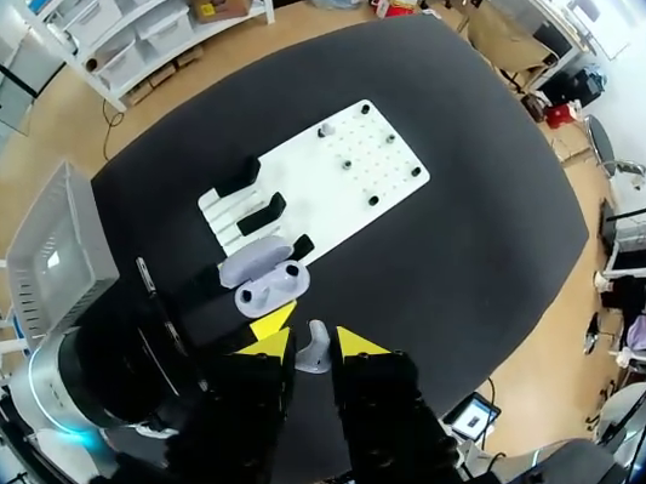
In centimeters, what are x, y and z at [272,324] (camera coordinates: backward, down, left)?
(-16.1, 5.5, 3.4)

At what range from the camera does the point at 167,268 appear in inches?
12.62

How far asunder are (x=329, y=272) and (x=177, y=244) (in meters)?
0.218

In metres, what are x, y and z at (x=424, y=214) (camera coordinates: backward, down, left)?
(-0.343, -0.039, -0.144)

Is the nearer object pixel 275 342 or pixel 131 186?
pixel 275 342

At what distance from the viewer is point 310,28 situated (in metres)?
1.226

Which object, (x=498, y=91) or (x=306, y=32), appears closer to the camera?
(x=498, y=91)

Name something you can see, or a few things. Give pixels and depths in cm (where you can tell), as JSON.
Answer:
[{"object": "small pale earbud", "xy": [313, 351]}, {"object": "open case", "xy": [267, 275], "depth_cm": 15.5}]

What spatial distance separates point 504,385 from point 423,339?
111.4cm

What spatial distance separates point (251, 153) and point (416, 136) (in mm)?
250

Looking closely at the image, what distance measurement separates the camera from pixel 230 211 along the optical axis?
324 millimetres

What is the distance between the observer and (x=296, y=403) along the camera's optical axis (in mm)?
307

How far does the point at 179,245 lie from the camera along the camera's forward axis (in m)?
0.325

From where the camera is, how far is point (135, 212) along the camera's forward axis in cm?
32.6

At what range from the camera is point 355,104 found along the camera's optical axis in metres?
0.349

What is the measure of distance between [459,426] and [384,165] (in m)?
0.971

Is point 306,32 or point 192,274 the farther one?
point 306,32

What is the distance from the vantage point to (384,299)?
0.329 meters
